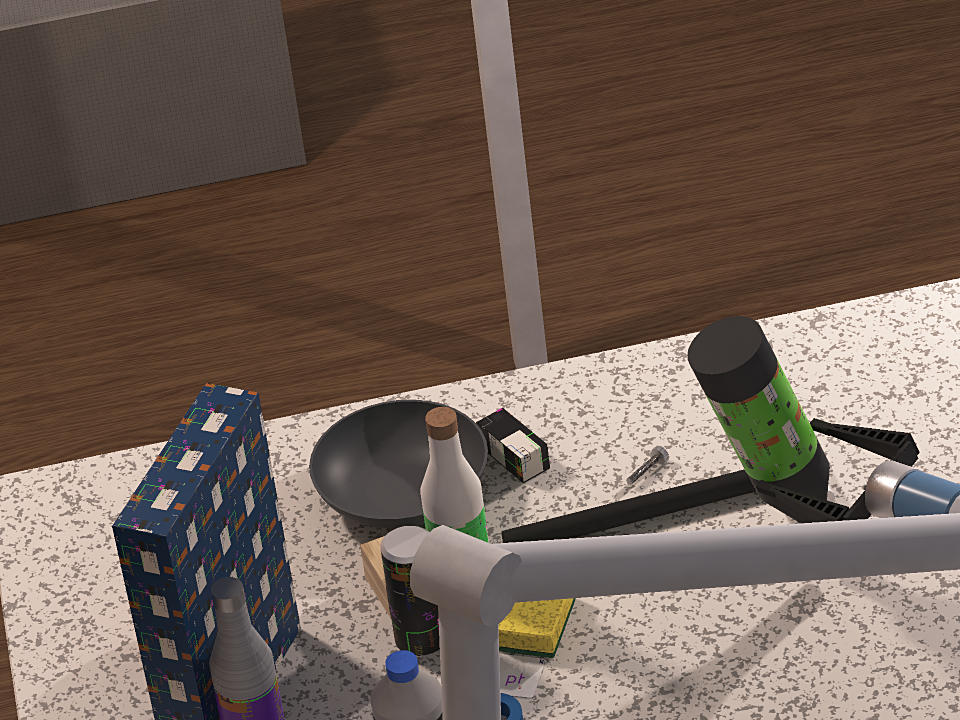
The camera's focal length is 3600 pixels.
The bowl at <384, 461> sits 3.8 metres from the camera.
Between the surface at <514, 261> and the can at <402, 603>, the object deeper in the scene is the surface at <514, 261>.
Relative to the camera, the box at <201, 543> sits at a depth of 3.3 metres.
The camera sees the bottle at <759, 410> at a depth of 3.4 metres.
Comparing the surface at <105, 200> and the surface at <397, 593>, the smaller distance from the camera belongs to the surface at <397, 593>.
